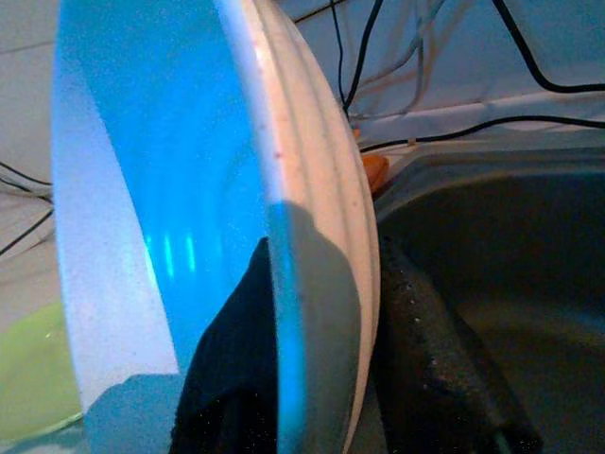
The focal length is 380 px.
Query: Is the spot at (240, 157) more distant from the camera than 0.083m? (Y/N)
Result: Y
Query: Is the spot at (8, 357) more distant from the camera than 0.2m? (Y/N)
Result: Y
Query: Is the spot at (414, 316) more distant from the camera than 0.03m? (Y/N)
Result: Y
